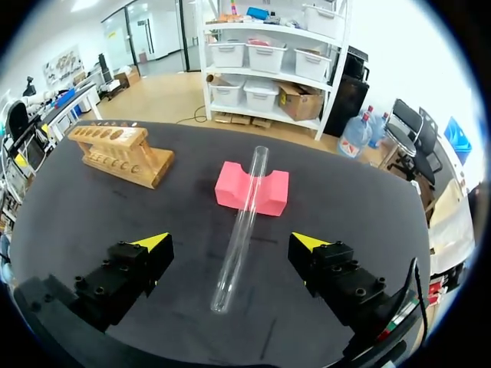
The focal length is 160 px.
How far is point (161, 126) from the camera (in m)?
0.31
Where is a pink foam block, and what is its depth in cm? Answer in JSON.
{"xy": [232, 184], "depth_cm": 18.0}
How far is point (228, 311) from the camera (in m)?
0.13
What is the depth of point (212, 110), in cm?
153.1
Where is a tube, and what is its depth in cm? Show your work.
Pixel: (239, 241)
Edges: (233, 228), (251, 233)
Apparent size = √((251 - 233)² + (233 - 228)²) = 19 px
Real size ≈ 2.2 cm
Distance from the camera = focal length × real size / apparent size = 160 × 2.2 / 19 = 18.5 cm
